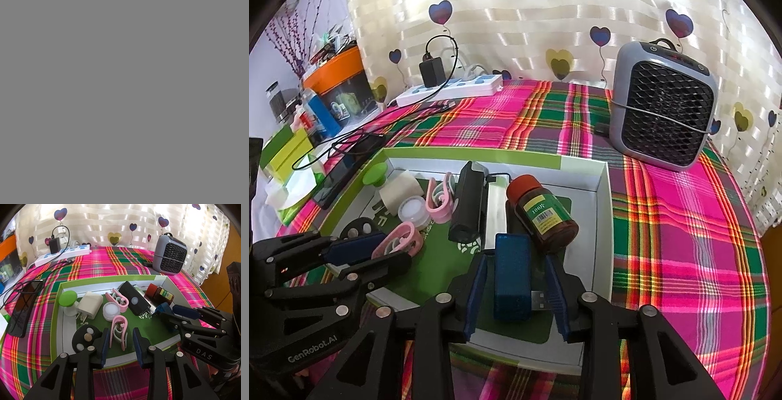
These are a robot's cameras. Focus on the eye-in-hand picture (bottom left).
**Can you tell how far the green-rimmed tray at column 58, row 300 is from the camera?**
122 mm

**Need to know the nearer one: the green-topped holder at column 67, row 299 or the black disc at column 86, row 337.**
the black disc

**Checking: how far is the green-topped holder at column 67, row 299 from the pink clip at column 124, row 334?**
98 mm

